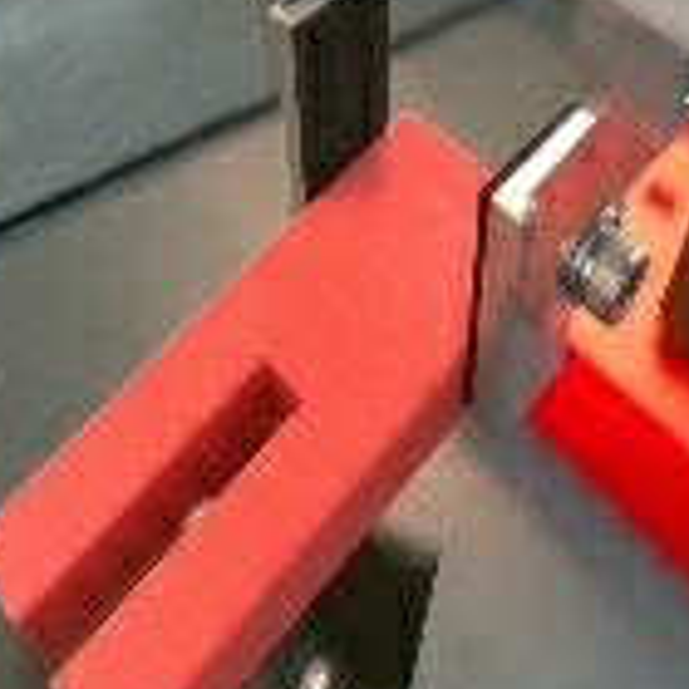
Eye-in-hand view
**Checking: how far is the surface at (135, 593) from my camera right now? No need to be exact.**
12 cm

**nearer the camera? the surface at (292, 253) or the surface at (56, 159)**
the surface at (292, 253)

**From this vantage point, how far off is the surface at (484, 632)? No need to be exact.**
32 cm

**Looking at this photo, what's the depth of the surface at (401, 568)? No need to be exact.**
26 cm

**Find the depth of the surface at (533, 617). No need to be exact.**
32 cm

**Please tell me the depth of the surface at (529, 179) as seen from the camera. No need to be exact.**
11 cm

